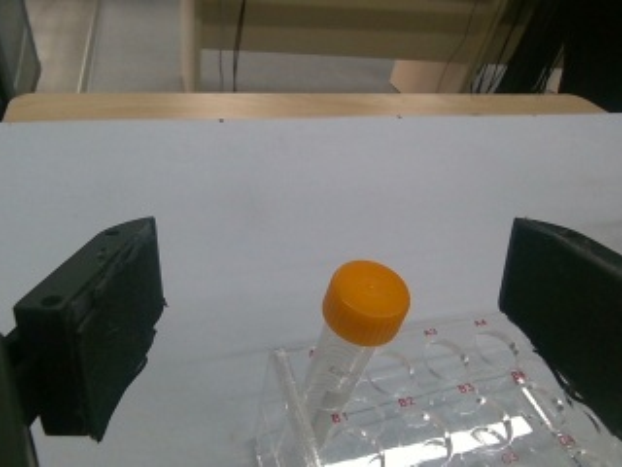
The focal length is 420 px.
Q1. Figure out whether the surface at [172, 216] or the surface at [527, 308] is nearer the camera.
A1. The surface at [527, 308].

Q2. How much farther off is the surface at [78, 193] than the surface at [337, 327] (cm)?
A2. 18.4 cm.

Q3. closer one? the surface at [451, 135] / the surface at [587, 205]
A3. The surface at [587, 205].

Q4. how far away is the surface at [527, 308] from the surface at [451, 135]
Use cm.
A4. 40.2 cm.

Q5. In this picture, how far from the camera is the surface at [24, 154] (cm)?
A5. 31.3 cm.

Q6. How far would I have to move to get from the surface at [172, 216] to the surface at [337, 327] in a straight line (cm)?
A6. 21.5 cm.

